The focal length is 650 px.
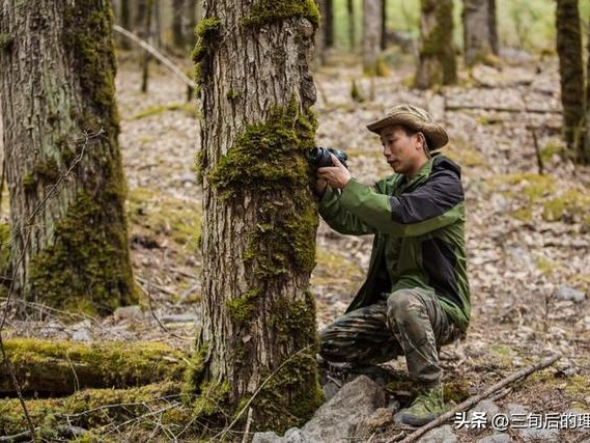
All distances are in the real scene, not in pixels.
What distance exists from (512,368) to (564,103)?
7.35 metres

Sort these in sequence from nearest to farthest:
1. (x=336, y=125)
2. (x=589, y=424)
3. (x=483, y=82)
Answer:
(x=589, y=424) < (x=336, y=125) < (x=483, y=82)

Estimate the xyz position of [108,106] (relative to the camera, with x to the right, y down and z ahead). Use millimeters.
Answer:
(-1635, -1008, 5704)

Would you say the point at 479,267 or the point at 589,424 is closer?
the point at 589,424

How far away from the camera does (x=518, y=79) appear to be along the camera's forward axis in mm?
15373

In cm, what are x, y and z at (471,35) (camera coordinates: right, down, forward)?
(463, -487, 1714)

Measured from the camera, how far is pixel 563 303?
269 inches

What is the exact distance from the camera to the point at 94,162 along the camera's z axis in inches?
222

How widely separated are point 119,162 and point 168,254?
1750 millimetres

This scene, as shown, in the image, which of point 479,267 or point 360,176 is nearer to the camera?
point 479,267

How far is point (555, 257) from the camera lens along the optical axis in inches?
323

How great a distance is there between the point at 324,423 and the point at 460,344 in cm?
215

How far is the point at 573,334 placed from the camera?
5920 mm

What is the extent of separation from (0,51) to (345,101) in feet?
30.4

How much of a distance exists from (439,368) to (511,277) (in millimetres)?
4180

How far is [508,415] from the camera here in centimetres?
378

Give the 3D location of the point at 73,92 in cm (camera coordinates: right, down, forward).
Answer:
(-187, -109, 550)

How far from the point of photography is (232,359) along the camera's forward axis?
12.3ft

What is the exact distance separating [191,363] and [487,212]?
6548 mm

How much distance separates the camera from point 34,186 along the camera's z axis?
5464mm

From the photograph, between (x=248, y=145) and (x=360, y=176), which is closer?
(x=248, y=145)

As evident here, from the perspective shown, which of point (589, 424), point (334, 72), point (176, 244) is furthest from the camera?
point (334, 72)

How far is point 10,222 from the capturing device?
18.7 feet
